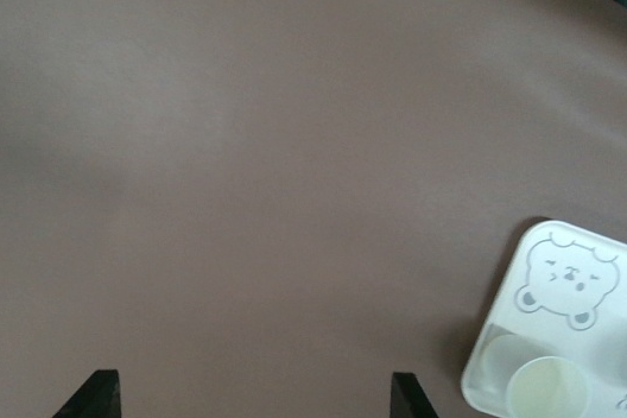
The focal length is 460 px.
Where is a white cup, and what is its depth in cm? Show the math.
Location: (545, 388)
Edge pixels: (512, 417), (552, 352)
Size in pixels = √((552 − 512)² + (417 − 352)²) = 76 px
Physical size ≈ 7.1 cm
Distance = focal length × physical size ÷ size in pixels = 460 × 7.1 ÷ 76 = 43.0 cm
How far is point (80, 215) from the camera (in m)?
0.487
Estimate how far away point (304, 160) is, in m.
0.478
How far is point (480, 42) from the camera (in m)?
0.462
